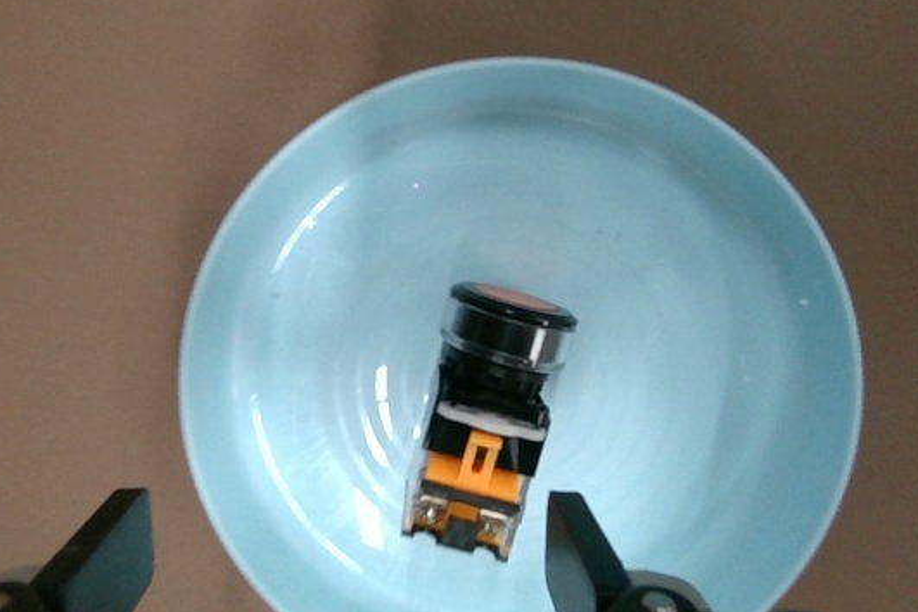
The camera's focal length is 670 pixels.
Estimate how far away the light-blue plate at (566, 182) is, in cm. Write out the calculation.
Actual size: about 18.1 cm
Edge pixels: (186, 441), (846, 287)
Size in pixels = sqrt((846 - 186)^2 + (441 - 287)^2) = 678 px
Depth = focal length * actual size / size in pixels = 670 * 18.1 / 678 = 17.9 cm
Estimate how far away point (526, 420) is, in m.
0.164
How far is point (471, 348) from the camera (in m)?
0.168
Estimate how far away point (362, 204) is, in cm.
18.8
